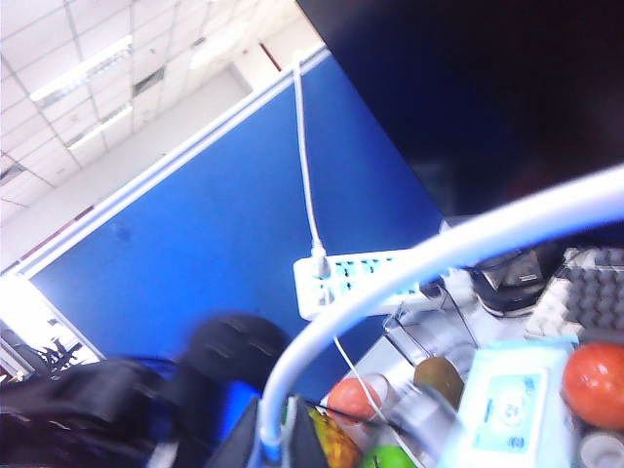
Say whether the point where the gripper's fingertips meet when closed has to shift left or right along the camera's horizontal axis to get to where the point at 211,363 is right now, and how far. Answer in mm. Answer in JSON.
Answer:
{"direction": "left", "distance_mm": 48}

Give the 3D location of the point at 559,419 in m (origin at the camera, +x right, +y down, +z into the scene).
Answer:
(0.219, 0.170, 0.404)

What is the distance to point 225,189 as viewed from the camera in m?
0.681

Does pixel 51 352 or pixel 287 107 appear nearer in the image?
pixel 287 107

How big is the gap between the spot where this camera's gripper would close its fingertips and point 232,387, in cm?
14.5

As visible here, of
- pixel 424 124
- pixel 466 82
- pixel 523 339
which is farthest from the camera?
pixel 523 339

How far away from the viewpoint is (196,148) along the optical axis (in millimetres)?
666

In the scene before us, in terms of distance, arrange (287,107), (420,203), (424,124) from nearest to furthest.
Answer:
(424,124) < (287,107) < (420,203)

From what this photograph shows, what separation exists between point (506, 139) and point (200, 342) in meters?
0.319

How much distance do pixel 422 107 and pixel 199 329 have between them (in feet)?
1.042

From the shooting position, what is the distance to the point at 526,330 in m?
0.532

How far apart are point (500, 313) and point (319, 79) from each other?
0.462 metres

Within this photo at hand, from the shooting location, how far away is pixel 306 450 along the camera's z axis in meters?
0.080

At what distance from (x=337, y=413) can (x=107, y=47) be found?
14.628 ft

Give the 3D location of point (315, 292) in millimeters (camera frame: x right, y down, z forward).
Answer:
(-4, 92, 670)

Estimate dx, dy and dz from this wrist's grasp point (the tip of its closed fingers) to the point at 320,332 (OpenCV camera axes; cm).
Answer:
(0.9, -2.1, -2.5)

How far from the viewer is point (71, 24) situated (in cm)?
338.4

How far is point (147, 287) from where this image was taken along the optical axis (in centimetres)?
63.9

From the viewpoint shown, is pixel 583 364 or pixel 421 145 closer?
pixel 583 364

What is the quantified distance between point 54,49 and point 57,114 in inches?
46.55

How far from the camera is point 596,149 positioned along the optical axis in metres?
0.347

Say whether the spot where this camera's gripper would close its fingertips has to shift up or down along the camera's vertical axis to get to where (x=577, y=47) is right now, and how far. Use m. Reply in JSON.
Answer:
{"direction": "up", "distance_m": 0.164}

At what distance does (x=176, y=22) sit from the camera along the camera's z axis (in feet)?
15.341

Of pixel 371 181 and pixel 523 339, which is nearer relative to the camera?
pixel 523 339

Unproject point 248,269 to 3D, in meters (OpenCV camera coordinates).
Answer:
(-0.110, 0.058, 0.697)

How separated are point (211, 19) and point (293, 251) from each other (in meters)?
5.244

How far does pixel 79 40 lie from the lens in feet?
11.974
